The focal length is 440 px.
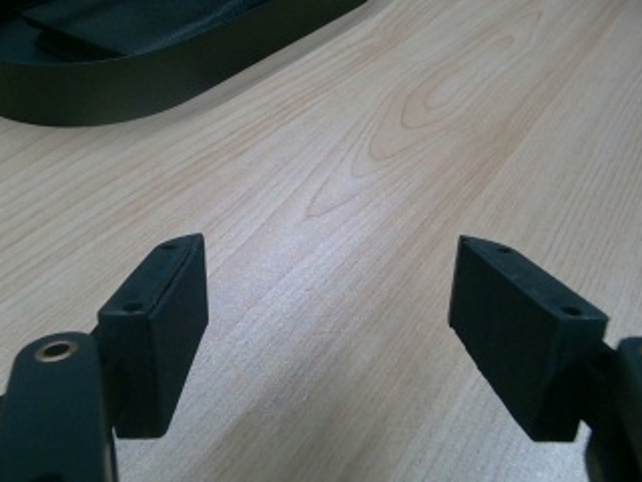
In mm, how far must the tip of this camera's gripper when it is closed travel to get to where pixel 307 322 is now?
35

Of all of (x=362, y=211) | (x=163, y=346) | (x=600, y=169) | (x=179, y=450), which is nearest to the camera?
(x=163, y=346)

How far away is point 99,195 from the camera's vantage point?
0.17 meters

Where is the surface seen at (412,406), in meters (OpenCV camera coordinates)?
(0.026, 0.048, 0.128)

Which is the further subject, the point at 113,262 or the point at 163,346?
the point at 113,262

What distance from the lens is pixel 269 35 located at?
23.8 centimetres

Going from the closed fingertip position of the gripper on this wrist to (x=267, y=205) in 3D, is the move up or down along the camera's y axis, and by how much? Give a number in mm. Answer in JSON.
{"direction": "up", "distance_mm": 22}

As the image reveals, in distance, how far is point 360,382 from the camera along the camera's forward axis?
131 millimetres

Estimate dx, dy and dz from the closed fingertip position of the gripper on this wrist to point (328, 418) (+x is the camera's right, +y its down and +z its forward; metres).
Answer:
(0.001, 0.043, 0.010)

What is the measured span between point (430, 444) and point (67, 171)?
6.73 inches

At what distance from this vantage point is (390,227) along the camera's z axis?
0.17 metres

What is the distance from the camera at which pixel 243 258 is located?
0.16 metres

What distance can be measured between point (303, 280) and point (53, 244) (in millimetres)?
93

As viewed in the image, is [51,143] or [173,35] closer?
[51,143]

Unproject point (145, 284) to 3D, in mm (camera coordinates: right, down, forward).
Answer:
(-31, 8, 76)

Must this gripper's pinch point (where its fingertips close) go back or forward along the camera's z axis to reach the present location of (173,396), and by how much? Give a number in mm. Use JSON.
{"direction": "back", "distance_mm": 38}

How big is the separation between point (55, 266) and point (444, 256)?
140 millimetres

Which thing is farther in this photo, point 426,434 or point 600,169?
point 600,169

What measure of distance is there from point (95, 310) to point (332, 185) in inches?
4.01

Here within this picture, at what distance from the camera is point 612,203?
0.19 metres

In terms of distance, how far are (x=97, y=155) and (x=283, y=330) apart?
0.12 metres

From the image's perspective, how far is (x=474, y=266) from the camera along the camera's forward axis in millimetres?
92

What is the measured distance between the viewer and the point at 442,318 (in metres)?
0.15

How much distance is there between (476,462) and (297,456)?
0.05 m

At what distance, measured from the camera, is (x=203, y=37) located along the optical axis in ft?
0.66

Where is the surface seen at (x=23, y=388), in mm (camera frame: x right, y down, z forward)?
(-40, 20, 55)

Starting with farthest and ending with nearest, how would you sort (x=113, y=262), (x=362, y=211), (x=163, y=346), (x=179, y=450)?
(x=362, y=211) > (x=113, y=262) > (x=179, y=450) > (x=163, y=346)
